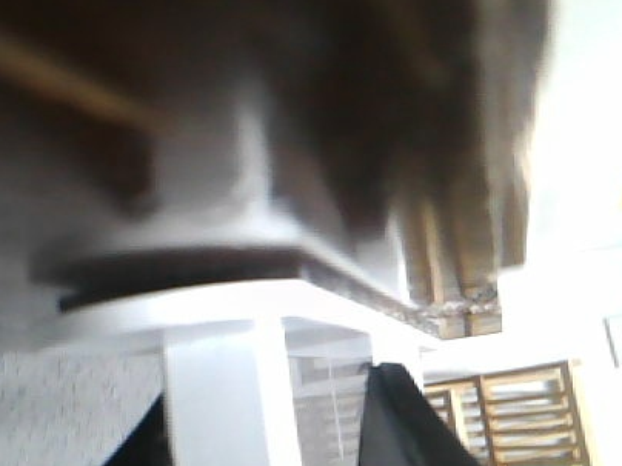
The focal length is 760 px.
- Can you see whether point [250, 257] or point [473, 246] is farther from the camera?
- point [473, 246]
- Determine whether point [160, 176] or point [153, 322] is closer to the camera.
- point [160, 176]
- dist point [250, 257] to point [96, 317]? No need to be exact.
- 2 centimeters
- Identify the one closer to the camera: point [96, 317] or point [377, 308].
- point [96, 317]
